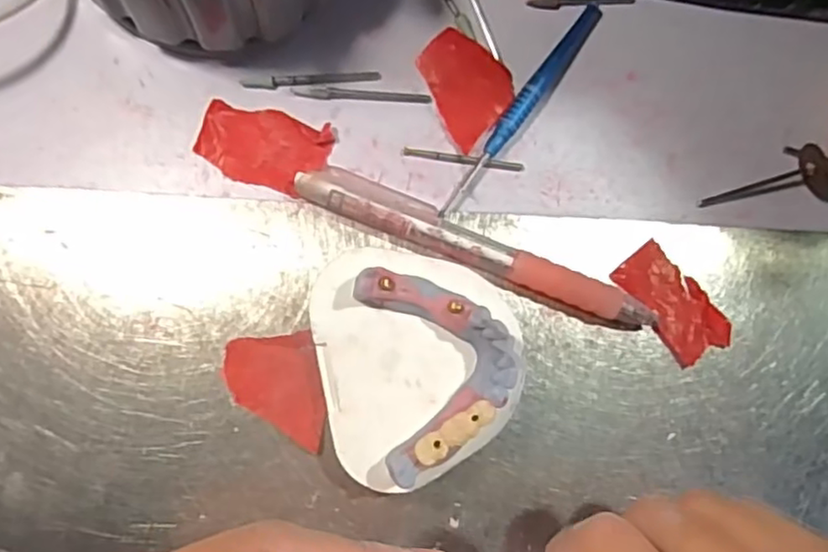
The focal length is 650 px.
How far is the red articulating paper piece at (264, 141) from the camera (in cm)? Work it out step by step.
Edge pixels: (199, 130), (327, 164)
Physical span across the view ≈ 4.6 cm
Span in the image = √((327 − 199)² + (164 − 130)²) = 132 px
Distance from the camera = focal length × physical span ÷ span in the image = 650 × 4.6 ÷ 132 = 22.7 cm
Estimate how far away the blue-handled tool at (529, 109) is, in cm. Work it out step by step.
Edge pixels: (601, 9), (441, 214)
Physical span across the view ≈ 9.5 cm
Span in the image = √((601 − 441)² + (214 − 9)²) = 260 px
Distance from the camera = focal length × physical span ÷ span in the image = 650 × 9.5 ÷ 260 = 23.8 cm
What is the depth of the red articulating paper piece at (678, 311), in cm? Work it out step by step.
Edge pixels: (643, 245), (725, 348)
Physical span across the view ≈ 4.9 cm
Span in the image = √((725 − 643)² + (348 − 245)²) = 132 px
Distance from the camera = focal length × physical span ÷ span in the image = 650 × 4.9 ÷ 132 = 24.1 cm
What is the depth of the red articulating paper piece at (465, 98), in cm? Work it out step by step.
Edge pixels: (419, 54), (497, 121)
Physical span across the view ≈ 3.7 cm
Span in the image = √((497 − 419)² + (121 − 54)²) = 103 px
Distance from the camera = focal length × physical span ÷ span in the image = 650 × 3.7 ÷ 103 = 23.3 cm
